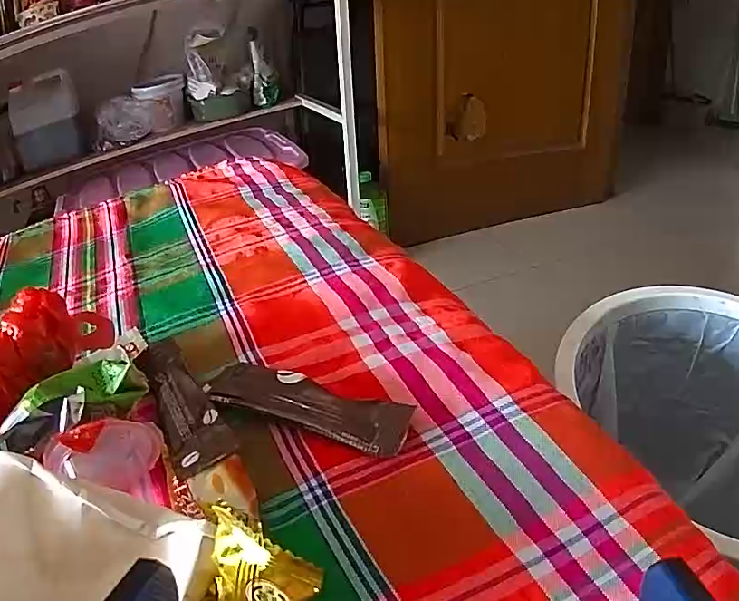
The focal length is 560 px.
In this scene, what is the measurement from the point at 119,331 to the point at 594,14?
58.28 inches

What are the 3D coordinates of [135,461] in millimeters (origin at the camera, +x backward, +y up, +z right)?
(-179, -54, -84)

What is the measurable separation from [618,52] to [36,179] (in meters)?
1.518

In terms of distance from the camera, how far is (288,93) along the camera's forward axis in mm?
1304

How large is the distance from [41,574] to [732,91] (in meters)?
3.925

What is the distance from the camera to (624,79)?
4.718 ft

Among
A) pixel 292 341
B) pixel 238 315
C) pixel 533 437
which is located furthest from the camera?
pixel 238 315

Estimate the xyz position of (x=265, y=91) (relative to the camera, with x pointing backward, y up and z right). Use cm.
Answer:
(-123.7, 49.8, -24.4)

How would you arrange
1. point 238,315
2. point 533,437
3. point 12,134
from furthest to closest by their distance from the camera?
point 12,134, point 238,315, point 533,437

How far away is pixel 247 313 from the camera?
28.5 cm

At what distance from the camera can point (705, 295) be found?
1.196 ft

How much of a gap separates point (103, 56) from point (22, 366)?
4.055 ft

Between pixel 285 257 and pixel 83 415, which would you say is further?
pixel 285 257

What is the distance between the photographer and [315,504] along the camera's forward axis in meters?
0.183

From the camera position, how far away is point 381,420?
0.208 m

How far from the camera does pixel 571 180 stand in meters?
1.534

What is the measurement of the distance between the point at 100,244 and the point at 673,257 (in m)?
1.425

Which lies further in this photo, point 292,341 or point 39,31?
point 39,31

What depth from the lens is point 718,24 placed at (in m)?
2.601

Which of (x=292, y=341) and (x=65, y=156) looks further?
(x=65, y=156)

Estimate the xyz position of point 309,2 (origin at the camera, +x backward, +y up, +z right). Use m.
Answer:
(-1.256, 0.756, -0.158)

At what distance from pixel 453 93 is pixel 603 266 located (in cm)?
56.6

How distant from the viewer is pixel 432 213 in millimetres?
1389
